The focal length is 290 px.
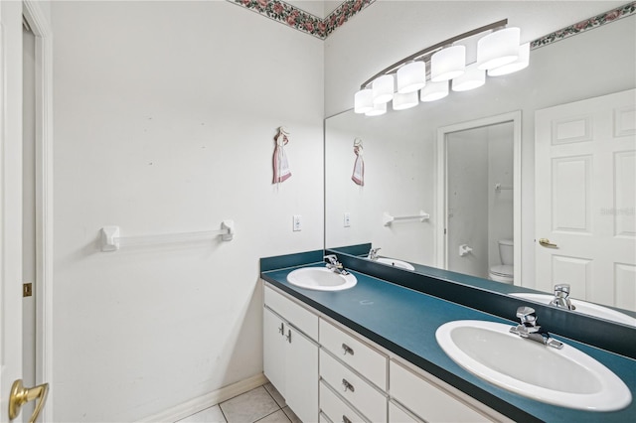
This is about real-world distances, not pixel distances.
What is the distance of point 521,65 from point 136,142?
1.88 m

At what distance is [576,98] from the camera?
107 cm

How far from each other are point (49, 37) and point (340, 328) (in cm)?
185

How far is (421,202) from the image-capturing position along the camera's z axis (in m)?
1.63

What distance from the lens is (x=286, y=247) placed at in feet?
6.92

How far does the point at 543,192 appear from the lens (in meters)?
1.16

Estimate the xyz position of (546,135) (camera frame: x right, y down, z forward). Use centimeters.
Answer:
(91, -30, 115)

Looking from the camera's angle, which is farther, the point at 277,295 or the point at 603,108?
the point at 277,295

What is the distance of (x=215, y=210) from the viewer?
1.79m

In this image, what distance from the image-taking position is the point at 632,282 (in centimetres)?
97

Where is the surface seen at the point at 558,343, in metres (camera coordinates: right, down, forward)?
(0.80, 0.44, 0.96)

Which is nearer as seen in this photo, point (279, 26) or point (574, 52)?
point (574, 52)

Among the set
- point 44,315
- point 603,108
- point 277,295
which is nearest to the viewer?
point 603,108

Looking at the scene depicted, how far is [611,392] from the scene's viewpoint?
2.47ft

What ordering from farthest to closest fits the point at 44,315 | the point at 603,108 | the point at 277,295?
the point at 277,295, the point at 44,315, the point at 603,108

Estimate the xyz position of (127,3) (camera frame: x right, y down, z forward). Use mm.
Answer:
(-1001, -1095, 1520)

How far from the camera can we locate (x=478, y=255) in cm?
138

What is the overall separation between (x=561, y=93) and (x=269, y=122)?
157 cm

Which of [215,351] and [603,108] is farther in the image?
[215,351]

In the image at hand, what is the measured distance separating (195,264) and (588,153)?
1.92 m

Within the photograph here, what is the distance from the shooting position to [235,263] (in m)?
1.88

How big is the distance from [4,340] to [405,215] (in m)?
1.65

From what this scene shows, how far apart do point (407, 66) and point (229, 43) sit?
1.13m
